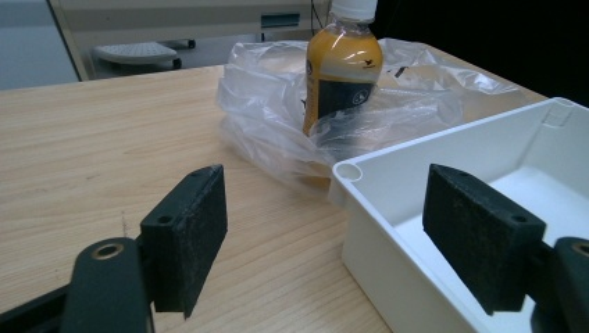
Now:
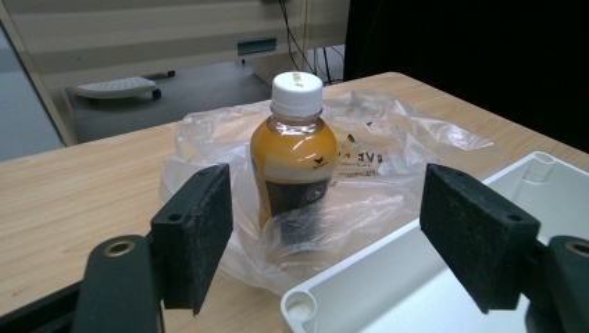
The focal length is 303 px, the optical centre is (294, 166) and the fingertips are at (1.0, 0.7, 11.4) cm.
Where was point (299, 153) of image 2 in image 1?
[353, 50]
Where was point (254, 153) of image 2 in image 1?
[312, 55]
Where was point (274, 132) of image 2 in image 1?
[332, 33]
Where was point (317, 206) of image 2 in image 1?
[360, 108]
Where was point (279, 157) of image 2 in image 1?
[335, 55]
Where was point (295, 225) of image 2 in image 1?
[341, 120]
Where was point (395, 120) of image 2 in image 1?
[424, 69]
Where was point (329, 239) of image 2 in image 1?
[373, 130]
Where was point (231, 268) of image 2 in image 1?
[286, 148]
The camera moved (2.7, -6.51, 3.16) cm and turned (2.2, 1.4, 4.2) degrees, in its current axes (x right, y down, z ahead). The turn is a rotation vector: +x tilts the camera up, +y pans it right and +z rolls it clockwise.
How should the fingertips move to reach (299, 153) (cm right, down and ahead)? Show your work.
Same point in image 1: (353, 50)
Lens distortion: small
With the camera's turn undone = (353, 50) rotated by (-2.2, -1.4, -4.2) degrees = (337, 60)
Disparity in y = 60 − 153 = -93 px
Pixels from centre = 60 − 166 = -106 px
Depth = (focal length × move down − pixels from centre × move ahead) / disparity = (303 × (-6.51) − (-106) × 3.16) / (-93) = (-1972.53 − (-334.96)) / (-93) = -1637.57 / (-93) = 17.6 cm
Right of the camera = (x − centre x) × depth / focal length = (299 − 294) × 17.6 / 303 = 0.3 cm
Down from the camera = (y − centre y) × depth / focal length = (153 − 166) × 17.6 / 303 = -0.8 cm
From the fingertips = (right, down, depth) − fingertips = (0.3, -0.8, 17.6) − (1.0, 0.7, 11.4) = (-0.7, -1.5, 6.2) cm
Between the fingers? no
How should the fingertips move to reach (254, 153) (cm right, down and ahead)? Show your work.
Same point in image 1: (312, 55)
Lens distortion: small
With the camera's turn undone = (312, 55) rotated by (-2.2, -1.4, -4.2) degrees = (297, 67)
Disparity in y = 67 − 153 = -86 px
Pixels from centre = 67 − 166 = -99 px
Depth = (focal length × move down − pixels from centre × move ahead) / disparity = (303 × (-6.51) − (-99) × 3.16) / (-86) = (-1972.53 − (-312.84)) / (-86) = -1659.69 / (-86) = 19.3 cm
Right of the camera = (x − centre x) × depth / focal length = (254 − 294) × 19.3 / 303 = -2.5 cm
Down from the camera = (y − centre y) × depth / focal length = (153 − 166) × 19.3 / 303 = -0.8 cm
From the fingertips = (right, down, depth) − fingertips = (-2.5, -0.8, 19.3) − (1.0, 0.7, 11.4) = (-3.5, -1.5, 7.9) cm
Between the fingers? no
